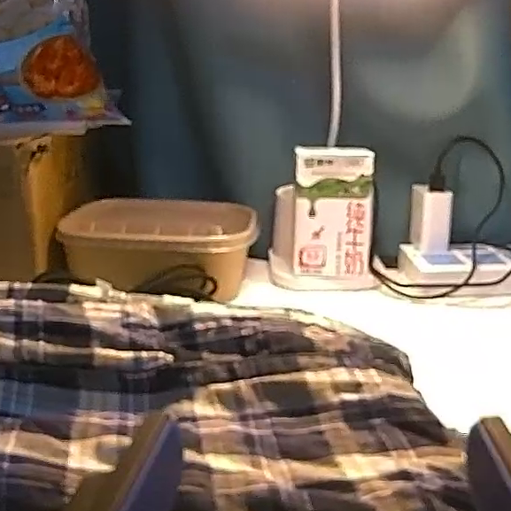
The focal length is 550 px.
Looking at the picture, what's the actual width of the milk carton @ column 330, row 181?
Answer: 65 millimetres
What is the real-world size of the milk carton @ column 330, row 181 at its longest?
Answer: 108 millimetres
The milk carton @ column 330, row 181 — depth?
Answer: 439 millimetres
